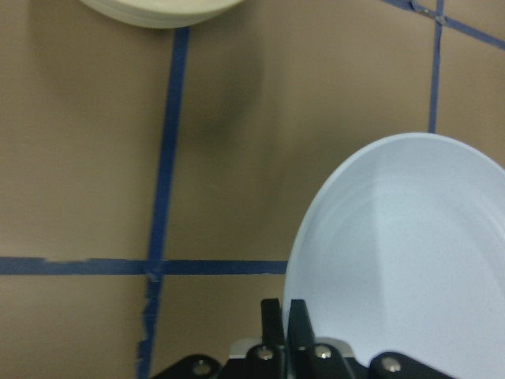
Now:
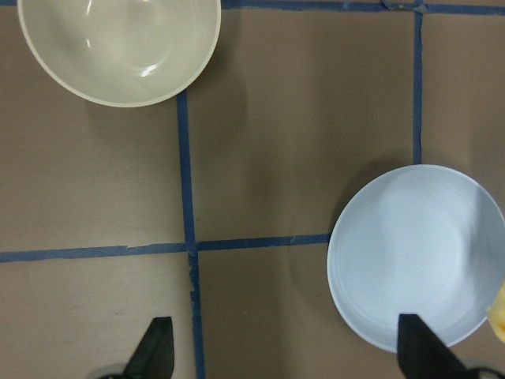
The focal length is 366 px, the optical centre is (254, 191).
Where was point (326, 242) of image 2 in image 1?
hidden
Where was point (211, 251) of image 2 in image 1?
[185, 276]
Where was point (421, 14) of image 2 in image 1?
[441, 25]
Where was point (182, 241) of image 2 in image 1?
[142, 257]
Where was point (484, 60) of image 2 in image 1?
[487, 88]
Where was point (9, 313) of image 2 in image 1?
out of view
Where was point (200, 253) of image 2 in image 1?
[166, 277]
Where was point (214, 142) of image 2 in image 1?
[209, 116]
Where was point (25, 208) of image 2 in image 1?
out of view
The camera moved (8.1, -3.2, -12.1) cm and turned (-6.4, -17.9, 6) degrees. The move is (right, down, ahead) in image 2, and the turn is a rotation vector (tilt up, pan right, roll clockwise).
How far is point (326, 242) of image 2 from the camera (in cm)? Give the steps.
In image 1: hidden, so can't triangulate
Depth by eye: about 39.0 cm
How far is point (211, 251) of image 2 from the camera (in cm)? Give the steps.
In image 1: (185, 276)
Lens distortion: small
With the camera's turn undone = (185, 276) rotated by (6.4, 17.9, -6) degrees = (307, 234)
Shift in x = 307 - 211 = 96 px
Pixels from centre = 307 - 254 = 53 px
Depth = (focal length * move right - pixels from centre * move ahead) / shift = (366 * 8.1 - 53 * (-12.1)) / 96 = (2964.6 - (-641.3)) / 96 = 3605.9 / 96 = 37.6 cm
